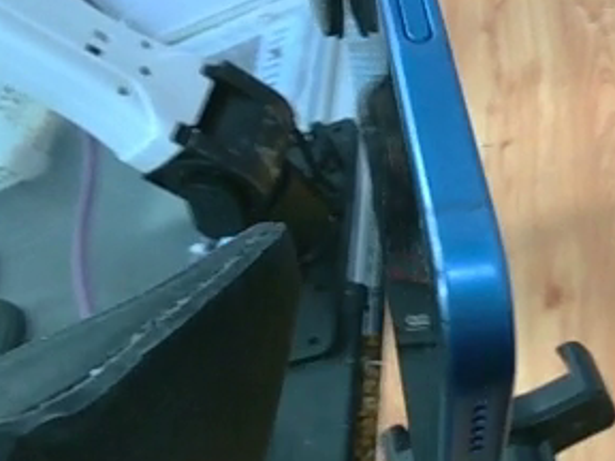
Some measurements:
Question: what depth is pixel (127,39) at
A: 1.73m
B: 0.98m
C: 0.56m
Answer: C

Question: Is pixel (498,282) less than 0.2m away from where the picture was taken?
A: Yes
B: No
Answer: A

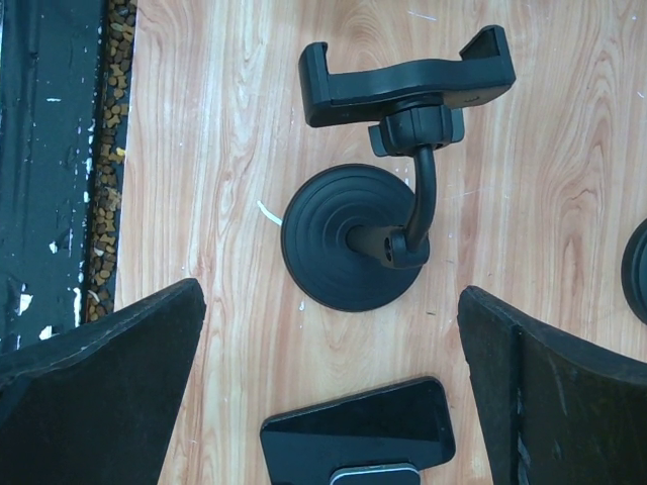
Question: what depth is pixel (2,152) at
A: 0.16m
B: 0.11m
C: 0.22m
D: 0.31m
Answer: D

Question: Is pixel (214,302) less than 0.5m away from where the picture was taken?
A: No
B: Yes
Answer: B

